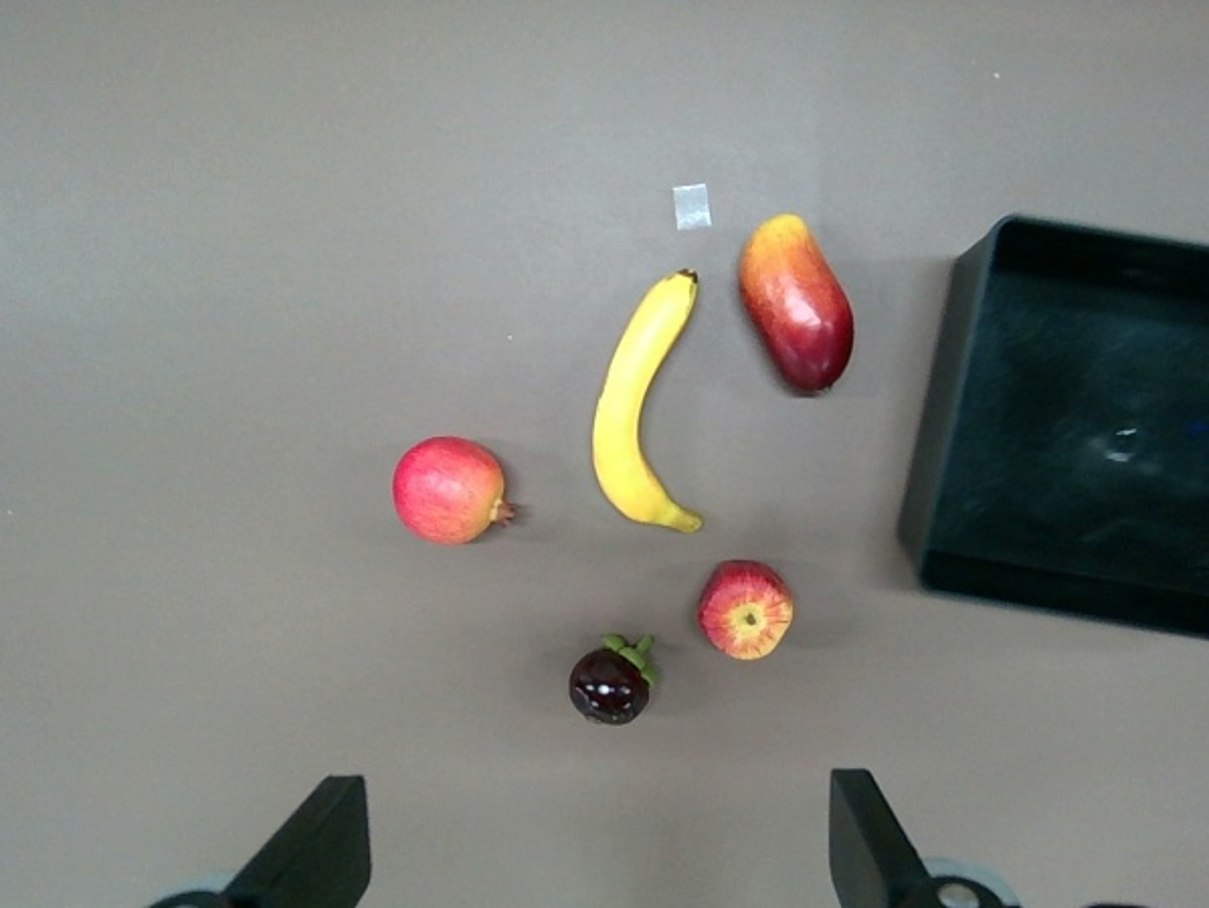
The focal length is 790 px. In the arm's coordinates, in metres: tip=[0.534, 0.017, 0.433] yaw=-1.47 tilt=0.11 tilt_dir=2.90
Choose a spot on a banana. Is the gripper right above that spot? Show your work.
Banana: pixel (658, 322)
Where the gripper would land: (661, 464)
Offset right in the picture: about 0.001 m
Offset up in the picture: about 0.104 m
Picture right, in the arm's axes = (cos(yaw), sin(yaw)) = (cos(-1.47), sin(-1.47)) = (0.101, -0.995)
Picture up, in the arm's axes = (-sin(yaw), cos(yaw)) = (0.995, 0.101)
Move = offset right * picture right + offset up * picture up = 0.001 * (0.101, -0.995) + 0.104 * (0.995, 0.101) = (0.104, 0.010) m
New position = tip + move = (0.534, 0.017) + (0.104, 0.010) = (0.638, 0.027) m
Distance to move = sqrt(0.104^2 + 0.010^2) = 0.104 m
Lined up (within 0.02 m)? 0.104 >= 0.02, so no
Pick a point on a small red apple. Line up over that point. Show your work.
Small red apple: pixel (749, 605)
Where the gripper would land: (661, 464)
Offset right in the picture: about 0.061 m
Offset up in the picture: about -0.093 m
Picture right, in the arm's axes = (cos(yaw), sin(yaw)) = (cos(-1.47), sin(-1.47)) = (0.101, -0.995)
Picture up, in the arm's axes = (-sin(yaw), cos(yaw)) = (0.995, 0.101)
Move = offset right * picture right + offset up * picture up = 0.061 * (0.101, -0.995) + (-0.093) * (0.995, 0.101) = (-0.086, -0.070) m
New position = tip + move = (0.534, 0.017) + (-0.086, -0.070) = (0.448, -0.053) m
Distance to move = sqrt((-0.086)^2 + (-0.070)^2) = 0.111 m
Lined up already (within 0.02 m)? 0.111 >= 0.02, so no
